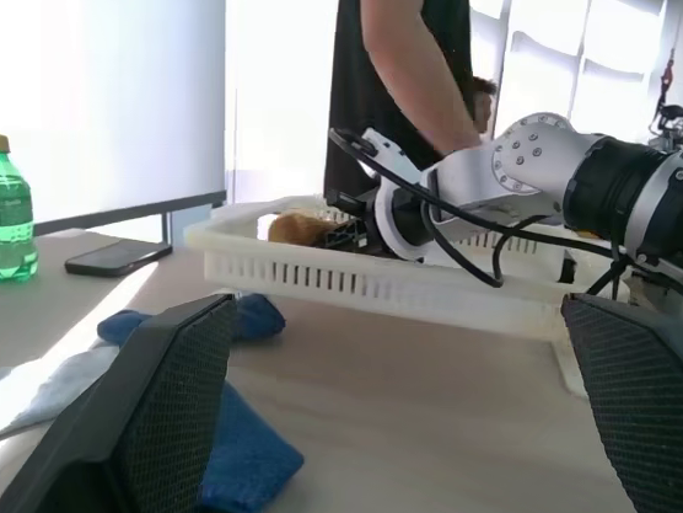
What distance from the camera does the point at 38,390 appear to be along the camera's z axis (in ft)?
1.079

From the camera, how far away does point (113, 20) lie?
1052 millimetres

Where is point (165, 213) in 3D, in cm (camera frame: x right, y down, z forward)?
(-47.1, -11.5, 131.7)

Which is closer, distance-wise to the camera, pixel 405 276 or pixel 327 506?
pixel 327 506

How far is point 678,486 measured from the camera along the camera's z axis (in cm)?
6.5

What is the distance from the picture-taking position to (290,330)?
0.476 m

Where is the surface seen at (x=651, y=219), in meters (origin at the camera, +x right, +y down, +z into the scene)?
(0.178, -0.021, 0.271)

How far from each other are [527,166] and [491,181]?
0.028 m

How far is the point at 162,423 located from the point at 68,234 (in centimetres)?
85.0

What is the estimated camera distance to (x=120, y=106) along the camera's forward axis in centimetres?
111.2

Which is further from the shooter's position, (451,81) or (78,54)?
(78,54)

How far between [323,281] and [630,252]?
8.30 inches

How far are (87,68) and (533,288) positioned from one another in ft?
3.368

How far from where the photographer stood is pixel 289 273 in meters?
0.385

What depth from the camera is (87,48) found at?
0.998 metres

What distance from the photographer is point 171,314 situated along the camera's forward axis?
8.6 cm
